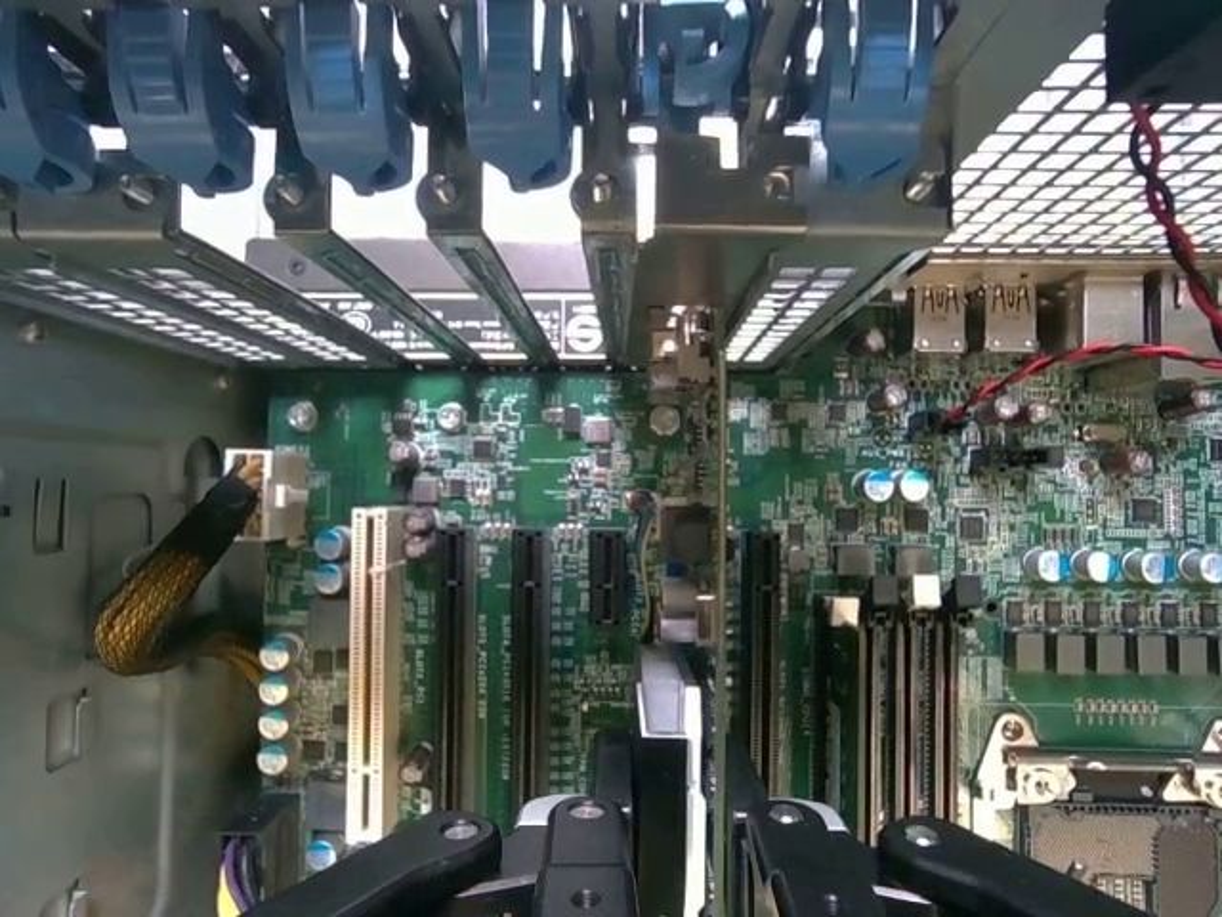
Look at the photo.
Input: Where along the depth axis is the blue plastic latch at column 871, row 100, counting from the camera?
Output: 0.082 m
